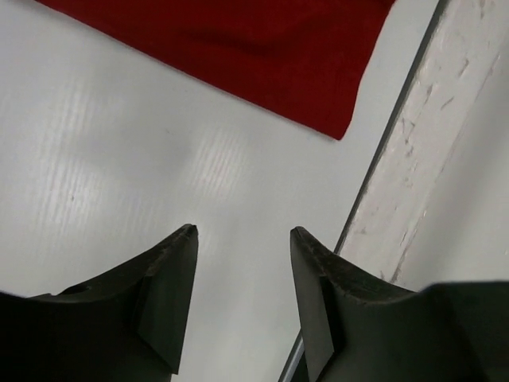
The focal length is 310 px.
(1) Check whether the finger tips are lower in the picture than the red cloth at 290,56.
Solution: Yes.
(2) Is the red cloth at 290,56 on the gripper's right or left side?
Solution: Right.
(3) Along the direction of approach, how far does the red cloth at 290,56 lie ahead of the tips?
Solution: Around 6.1 in.
